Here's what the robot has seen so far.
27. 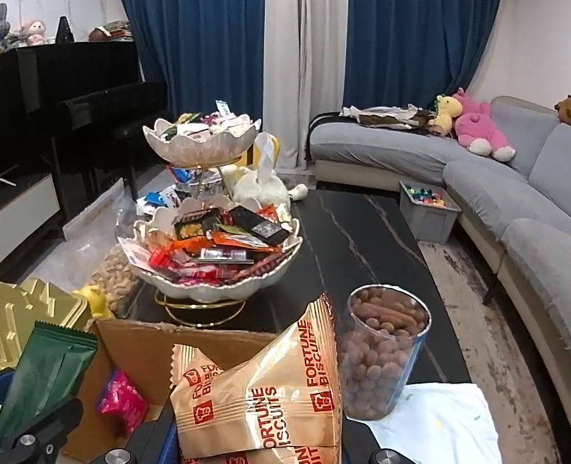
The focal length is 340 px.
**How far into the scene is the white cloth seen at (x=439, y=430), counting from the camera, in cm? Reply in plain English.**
From the lens, the white cloth seen at (x=439, y=430) is about 34.3 cm away.

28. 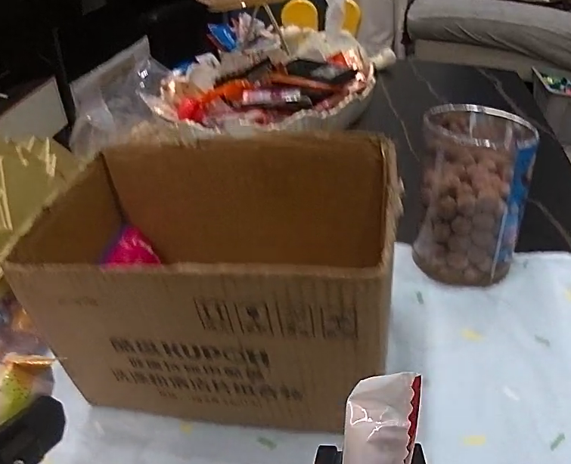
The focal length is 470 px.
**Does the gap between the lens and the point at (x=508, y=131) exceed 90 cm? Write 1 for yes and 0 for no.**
0

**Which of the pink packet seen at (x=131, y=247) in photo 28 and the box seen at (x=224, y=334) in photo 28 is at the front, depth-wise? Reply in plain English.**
Weighing the pink packet seen at (x=131, y=247) in photo 28 against the box seen at (x=224, y=334) in photo 28 for camera distance, the nearer is the box.

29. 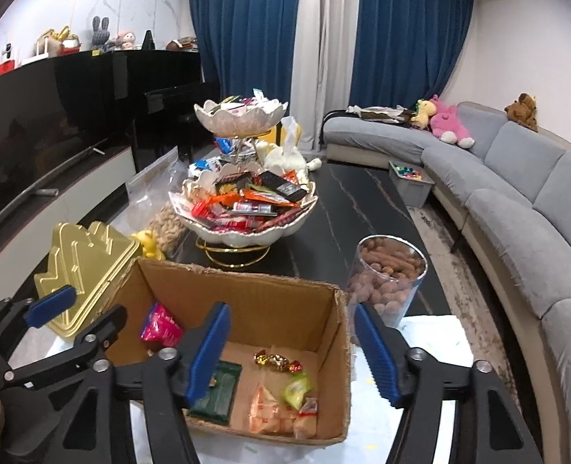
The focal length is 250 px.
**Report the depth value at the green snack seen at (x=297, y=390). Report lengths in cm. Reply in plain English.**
From the viewpoint of this photo, the green snack seen at (x=297, y=390) is 23.4 cm away.

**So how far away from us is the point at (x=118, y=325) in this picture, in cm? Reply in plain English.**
The distance from the camera to the point at (x=118, y=325) comes out to 13.1 cm.

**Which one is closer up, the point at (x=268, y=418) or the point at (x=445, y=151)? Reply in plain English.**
When the point at (x=268, y=418) and the point at (x=445, y=151) are compared by distance to the camera, the closer is the point at (x=268, y=418).

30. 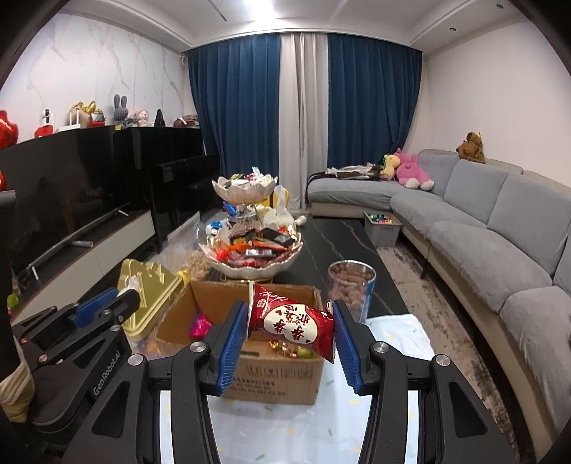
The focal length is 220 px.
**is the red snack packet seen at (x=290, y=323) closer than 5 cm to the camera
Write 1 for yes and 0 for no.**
0

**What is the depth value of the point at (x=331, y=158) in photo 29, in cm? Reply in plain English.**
The estimated depth of the point at (x=331, y=158) in photo 29 from the camera is 174.8 cm.

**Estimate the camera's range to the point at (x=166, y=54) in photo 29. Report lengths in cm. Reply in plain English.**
The point at (x=166, y=54) in photo 29 lies at roughly 151.1 cm from the camera.

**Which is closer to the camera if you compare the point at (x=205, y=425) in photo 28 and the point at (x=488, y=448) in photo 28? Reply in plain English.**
Between the point at (x=488, y=448) in photo 28 and the point at (x=205, y=425) in photo 28, the nearer to the camera turns out to be the point at (x=488, y=448) in photo 28.

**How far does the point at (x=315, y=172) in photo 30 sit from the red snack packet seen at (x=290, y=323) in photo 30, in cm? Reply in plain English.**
Measured point to point, the red snack packet seen at (x=290, y=323) in photo 30 and the point at (x=315, y=172) in photo 30 are 263.9 cm apart.

